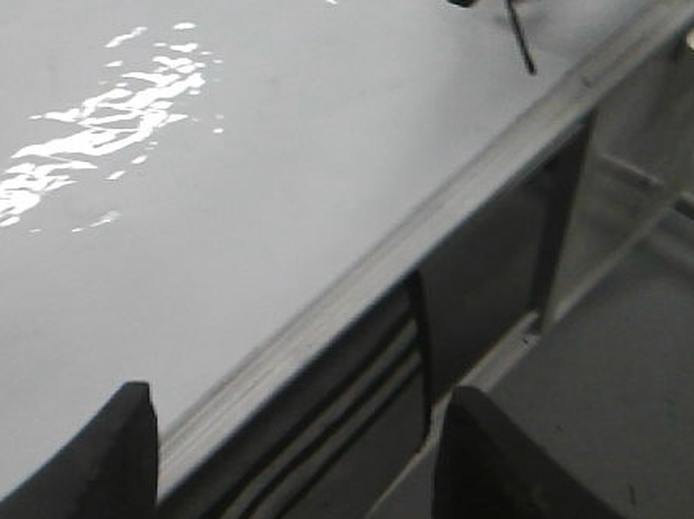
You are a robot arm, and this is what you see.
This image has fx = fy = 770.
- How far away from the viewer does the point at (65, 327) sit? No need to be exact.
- 257 millimeters.
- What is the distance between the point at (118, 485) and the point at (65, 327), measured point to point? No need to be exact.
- 180 millimeters.
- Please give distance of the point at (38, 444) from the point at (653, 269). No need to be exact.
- 1142 millimeters.
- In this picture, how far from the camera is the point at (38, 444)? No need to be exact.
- 257 millimeters.
